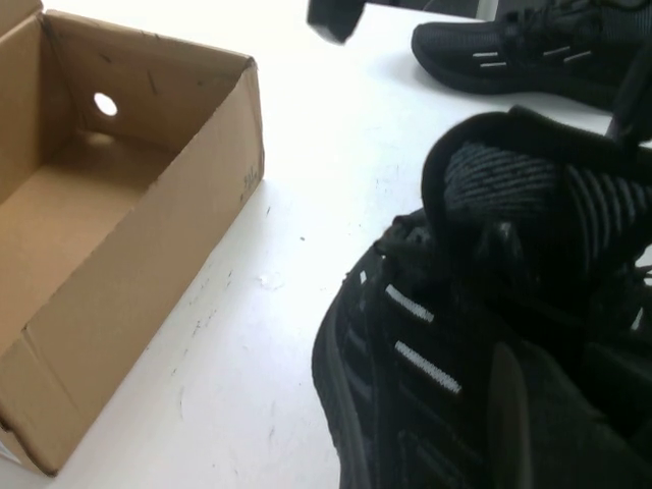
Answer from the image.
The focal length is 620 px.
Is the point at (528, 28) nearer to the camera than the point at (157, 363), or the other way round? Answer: The point at (157, 363).
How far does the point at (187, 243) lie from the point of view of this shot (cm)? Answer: About 47.5 cm.
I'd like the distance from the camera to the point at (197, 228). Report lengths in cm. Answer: About 48.2 cm.
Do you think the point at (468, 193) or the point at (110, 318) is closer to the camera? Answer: The point at (468, 193).
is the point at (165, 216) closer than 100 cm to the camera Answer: Yes.
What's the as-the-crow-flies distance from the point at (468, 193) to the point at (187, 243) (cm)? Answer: About 35.7 cm.
